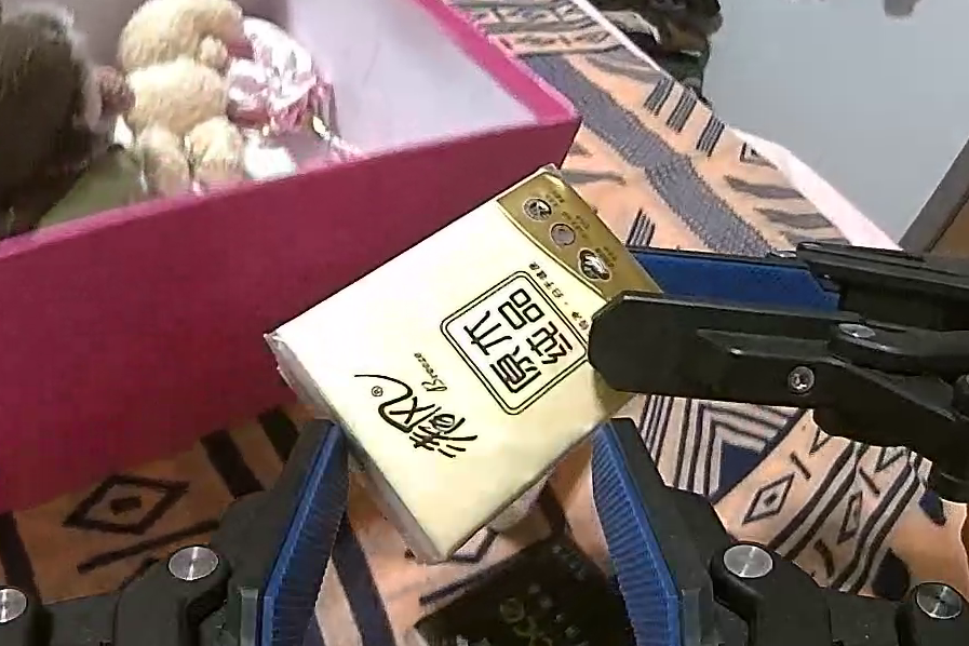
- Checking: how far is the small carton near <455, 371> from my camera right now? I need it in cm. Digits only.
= 11.8
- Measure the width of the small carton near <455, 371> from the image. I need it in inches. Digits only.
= 1.9
